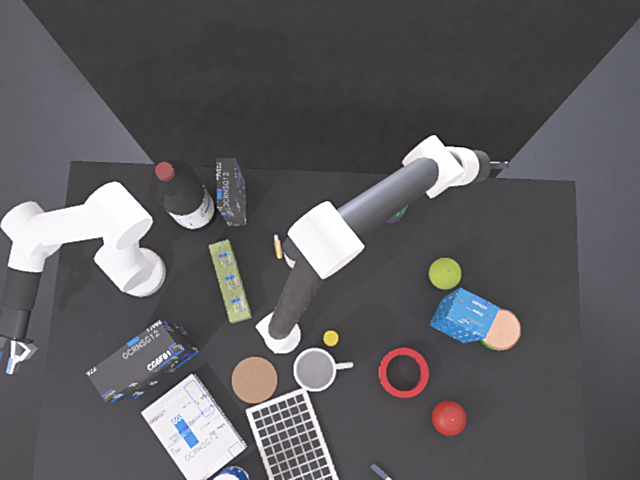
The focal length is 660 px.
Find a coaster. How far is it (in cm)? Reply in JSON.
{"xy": [254, 380], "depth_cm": 137.0}
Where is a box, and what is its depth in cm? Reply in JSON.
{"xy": [464, 316], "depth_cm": 121.2}
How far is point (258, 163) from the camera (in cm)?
215.8
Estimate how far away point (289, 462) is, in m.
1.325
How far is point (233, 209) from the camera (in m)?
1.294
